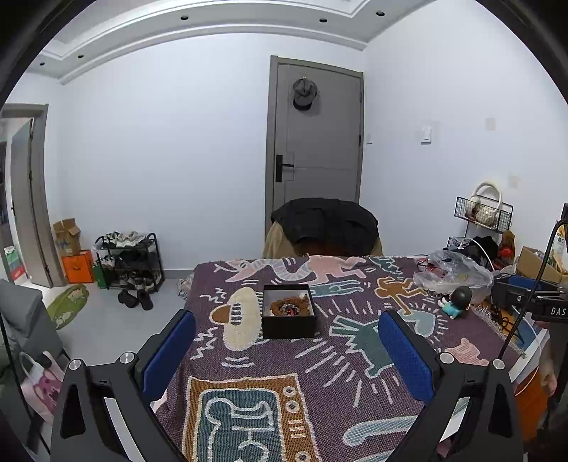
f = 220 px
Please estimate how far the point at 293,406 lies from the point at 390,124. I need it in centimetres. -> approx. 178.6 cm
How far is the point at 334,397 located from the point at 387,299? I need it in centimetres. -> approx. 33.7 cm
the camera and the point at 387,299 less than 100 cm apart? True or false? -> true
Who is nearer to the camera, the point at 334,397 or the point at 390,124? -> the point at 334,397
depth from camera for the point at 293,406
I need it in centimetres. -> approx. 26.6 cm
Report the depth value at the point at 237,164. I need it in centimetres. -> approx. 169.8 cm
